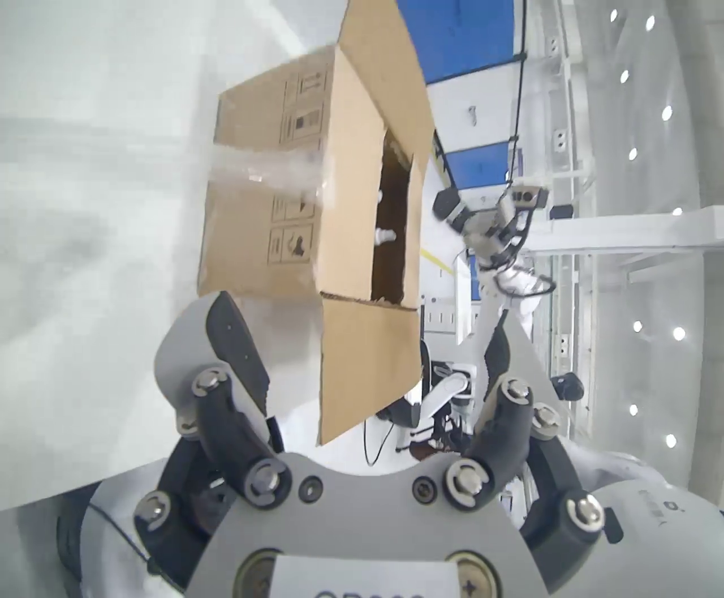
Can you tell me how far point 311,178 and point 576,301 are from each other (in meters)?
7.082

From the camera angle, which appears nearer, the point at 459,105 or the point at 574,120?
the point at 459,105

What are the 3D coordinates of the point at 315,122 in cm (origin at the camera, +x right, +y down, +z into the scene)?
(-4.4, -15.2, 22.7)

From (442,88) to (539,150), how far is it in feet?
12.220

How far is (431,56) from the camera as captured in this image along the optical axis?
7.983ft

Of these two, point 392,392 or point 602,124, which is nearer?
point 392,392

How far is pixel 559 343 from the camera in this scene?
5.809 m

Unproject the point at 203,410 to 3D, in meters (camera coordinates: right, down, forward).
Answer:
(-0.046, 0.031, 0.073)

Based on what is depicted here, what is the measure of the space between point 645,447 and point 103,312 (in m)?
7.799

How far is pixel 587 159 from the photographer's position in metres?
5.099

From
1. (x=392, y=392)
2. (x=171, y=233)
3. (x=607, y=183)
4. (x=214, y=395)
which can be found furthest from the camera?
(x=607, y=183)

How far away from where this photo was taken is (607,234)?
446.1 centimetres

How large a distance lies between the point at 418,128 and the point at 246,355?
45.9 cm

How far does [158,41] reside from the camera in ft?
0.789

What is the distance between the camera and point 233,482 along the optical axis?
65 mm

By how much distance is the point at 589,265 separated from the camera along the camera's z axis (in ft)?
18.294

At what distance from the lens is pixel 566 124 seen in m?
5.049

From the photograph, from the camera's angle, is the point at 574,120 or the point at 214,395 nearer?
the point at 214,395

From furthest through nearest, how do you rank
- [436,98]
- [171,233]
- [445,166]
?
[445,166], [436,98], [171,233]

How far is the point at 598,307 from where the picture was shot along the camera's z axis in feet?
17.834

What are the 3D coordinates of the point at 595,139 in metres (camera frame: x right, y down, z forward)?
(4.540, -3.181, 5.029)

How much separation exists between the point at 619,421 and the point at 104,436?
7.634m

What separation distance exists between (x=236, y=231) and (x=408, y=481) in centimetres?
27.9
